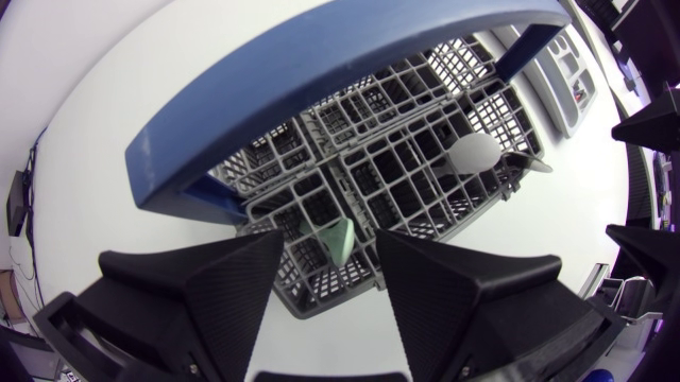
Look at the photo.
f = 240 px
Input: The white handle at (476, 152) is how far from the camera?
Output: 11.3 centimetres
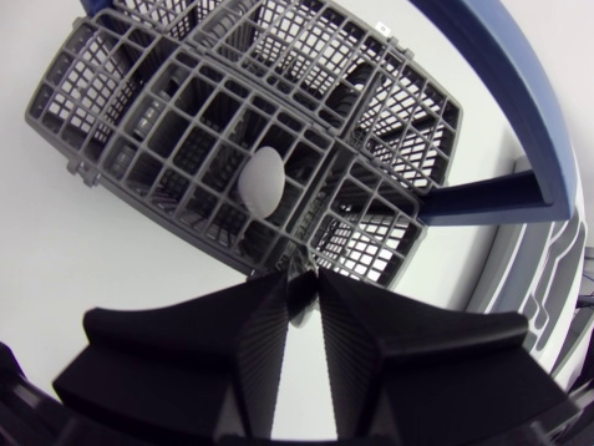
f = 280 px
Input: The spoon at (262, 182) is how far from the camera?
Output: 9.6 centimetres
